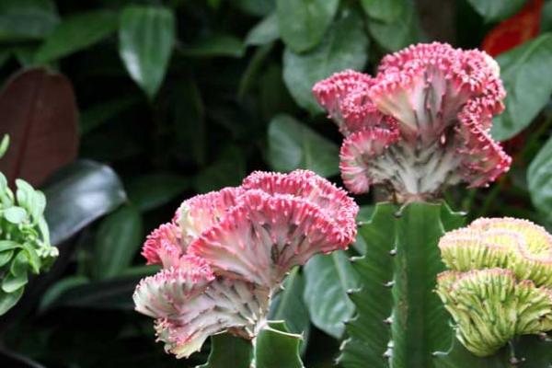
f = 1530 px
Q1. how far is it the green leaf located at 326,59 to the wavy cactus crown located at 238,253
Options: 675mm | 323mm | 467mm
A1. 675mm

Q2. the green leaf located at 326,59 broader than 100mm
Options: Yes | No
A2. No

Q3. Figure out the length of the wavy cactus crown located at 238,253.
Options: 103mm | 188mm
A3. 103mm

